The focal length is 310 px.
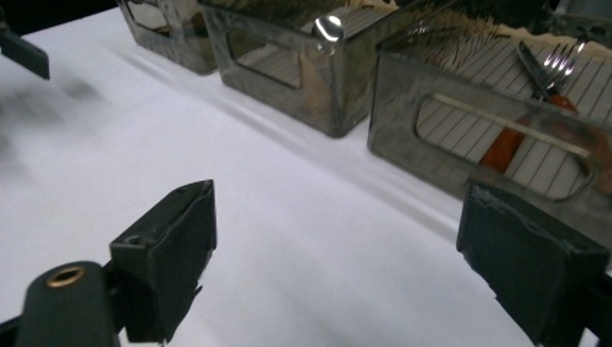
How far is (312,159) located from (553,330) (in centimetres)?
17.4

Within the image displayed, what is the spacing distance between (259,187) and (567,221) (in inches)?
6.72

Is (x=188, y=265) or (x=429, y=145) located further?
(x=429, y=145)

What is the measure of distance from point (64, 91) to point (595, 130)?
42.3 centimetres

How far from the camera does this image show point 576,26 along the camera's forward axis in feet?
0.983

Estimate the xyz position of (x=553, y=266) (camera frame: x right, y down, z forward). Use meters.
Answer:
(0.050, 0.019, 0.063)

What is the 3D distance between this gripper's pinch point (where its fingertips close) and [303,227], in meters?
0.080

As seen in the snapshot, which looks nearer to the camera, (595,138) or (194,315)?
(595,138)

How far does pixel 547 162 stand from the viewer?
21.1cm

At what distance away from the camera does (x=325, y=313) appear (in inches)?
6.03

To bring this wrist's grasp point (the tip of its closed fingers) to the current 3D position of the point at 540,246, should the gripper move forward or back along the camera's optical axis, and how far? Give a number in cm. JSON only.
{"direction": "back", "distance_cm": 4.6}

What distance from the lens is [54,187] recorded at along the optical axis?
0.228 meters

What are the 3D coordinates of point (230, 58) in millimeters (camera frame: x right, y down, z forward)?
(-66, -100, 272)

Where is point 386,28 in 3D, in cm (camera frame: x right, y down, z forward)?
(5.4, -9.8, 21.0)

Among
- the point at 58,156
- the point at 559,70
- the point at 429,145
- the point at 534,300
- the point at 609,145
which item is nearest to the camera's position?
the point at 534,300

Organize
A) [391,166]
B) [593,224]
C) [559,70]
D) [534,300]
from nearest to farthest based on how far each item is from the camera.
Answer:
[534,300], [593,224], [391,166], [559,70]

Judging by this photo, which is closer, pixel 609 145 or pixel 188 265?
pixel 188 265

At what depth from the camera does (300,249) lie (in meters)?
0.178

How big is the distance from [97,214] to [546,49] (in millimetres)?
429

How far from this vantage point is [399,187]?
0.204m

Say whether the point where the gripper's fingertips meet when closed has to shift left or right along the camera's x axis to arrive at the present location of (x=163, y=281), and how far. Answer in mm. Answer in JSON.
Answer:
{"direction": "left", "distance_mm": 38}

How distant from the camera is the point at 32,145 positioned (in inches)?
10.42

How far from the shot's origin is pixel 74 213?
209 mm

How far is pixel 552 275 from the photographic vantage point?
0.209ft

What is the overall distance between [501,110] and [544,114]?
0.055 feet

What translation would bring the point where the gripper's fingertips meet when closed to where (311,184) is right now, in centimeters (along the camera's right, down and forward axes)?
(-0.5, 0.1, 9.9)

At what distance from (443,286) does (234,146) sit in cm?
17.0
